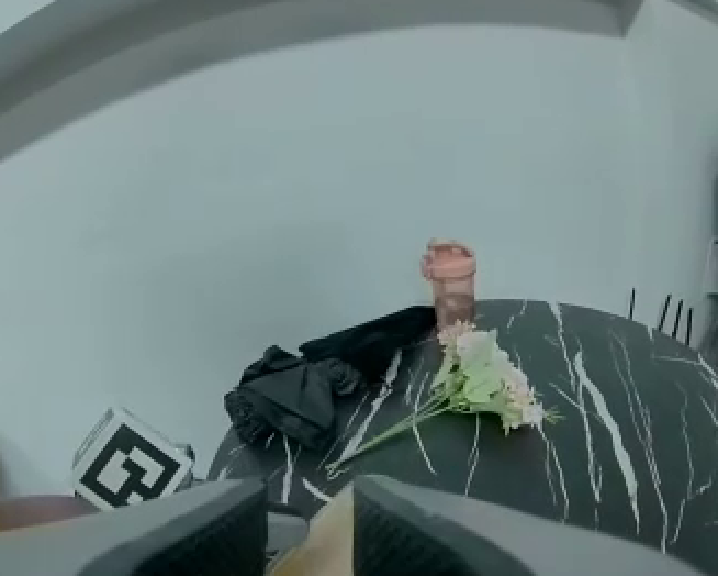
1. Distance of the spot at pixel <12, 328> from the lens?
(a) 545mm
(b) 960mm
(a) 545mm
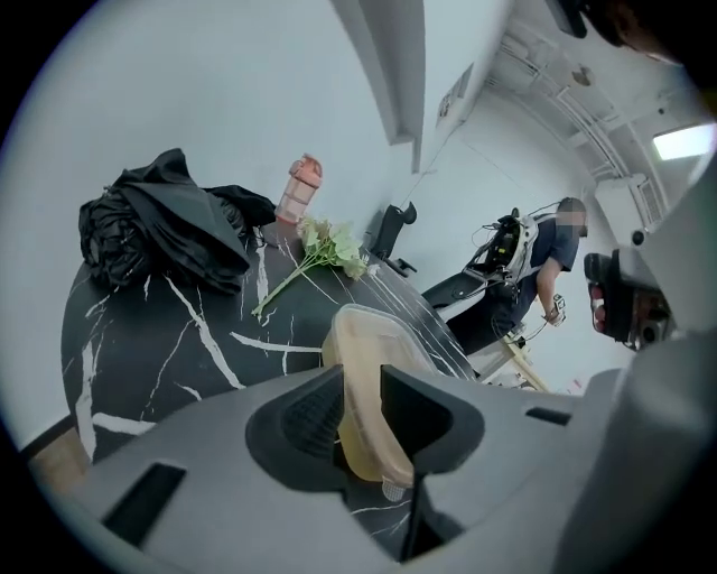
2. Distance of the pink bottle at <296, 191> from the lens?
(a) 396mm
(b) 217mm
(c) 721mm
(a) 396mm
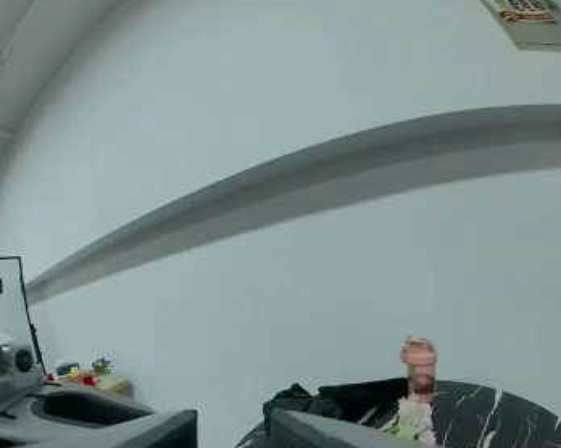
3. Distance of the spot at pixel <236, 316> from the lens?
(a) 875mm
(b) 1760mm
(a) 875mm
